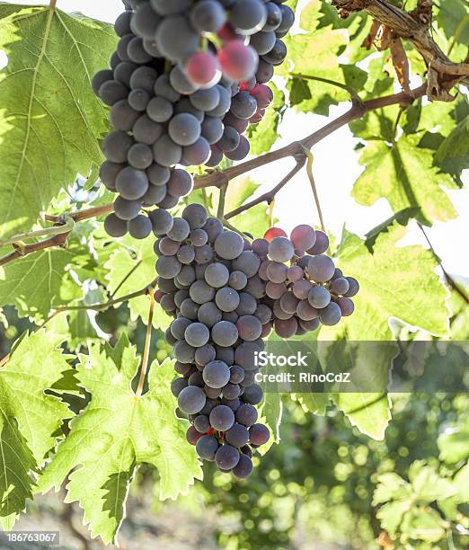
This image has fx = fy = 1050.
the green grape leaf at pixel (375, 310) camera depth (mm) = 795
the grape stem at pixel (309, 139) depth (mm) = 755
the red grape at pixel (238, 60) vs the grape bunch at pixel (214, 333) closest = red grape
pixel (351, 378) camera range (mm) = 806
